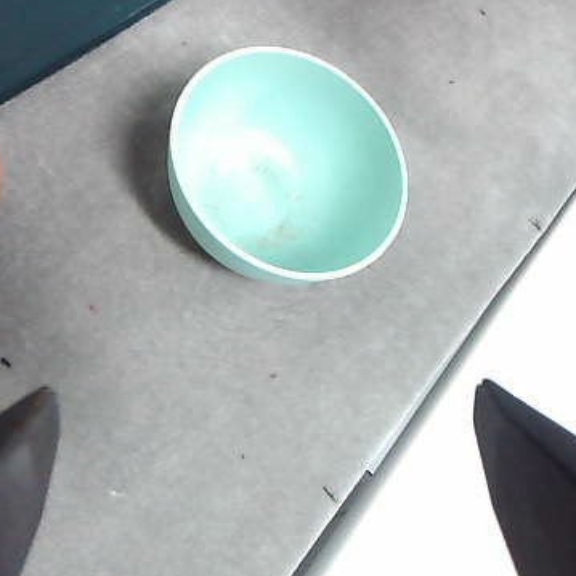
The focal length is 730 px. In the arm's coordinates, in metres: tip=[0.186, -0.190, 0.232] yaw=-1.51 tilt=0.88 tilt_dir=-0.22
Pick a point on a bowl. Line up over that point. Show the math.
Bowl: at (286, 167)
Where the gripper would land: (111, 526)
Gap right in the picture ≈ 0.077 m
Gap up in the picture ≈ 0.186 m
Picture right, in the arm's axes = (cos(yaw), sin(yaw)) = (cos(-1.51), sin(-1.51)) = (0.061, -0.998)
Picture up, in the arm's axes = (-sin(yaw), cos(yaw)) = (0.998, 0.061)
Move = gap right × picture right + gap up × picture up = 0.077 × (0.061, -0.998) + 0.186 × (0.998, 0.061) = (0.190, -0.066) m
Target = tip + move = (0.186, -0.190) + (0.190, -0.066) = (0.376, -0.256) m
Length of the move = √(0.190² + (-0.066)²) = 0.201 m
Lined up to begin with (within 0.02 m)? 0.201 ≥ 0.02, so no
